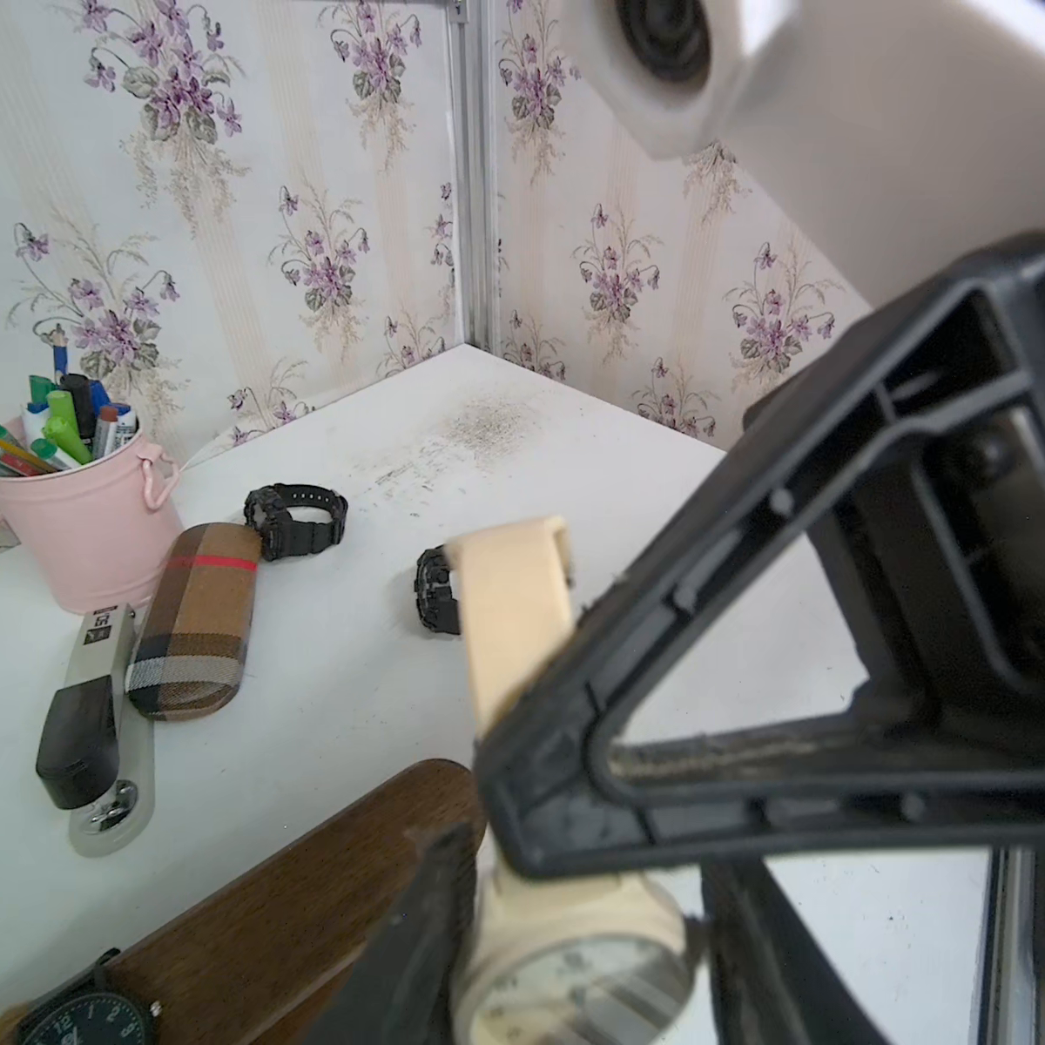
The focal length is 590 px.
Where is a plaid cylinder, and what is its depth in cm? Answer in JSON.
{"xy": [188, 658], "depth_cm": 36.9}
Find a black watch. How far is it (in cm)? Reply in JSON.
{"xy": [286, 535], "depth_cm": 46.2}
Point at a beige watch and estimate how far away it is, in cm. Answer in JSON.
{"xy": [577, 963], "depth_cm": 7.3}
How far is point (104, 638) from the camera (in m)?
0.365
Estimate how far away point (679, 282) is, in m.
0.699
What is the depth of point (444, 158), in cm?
73.8
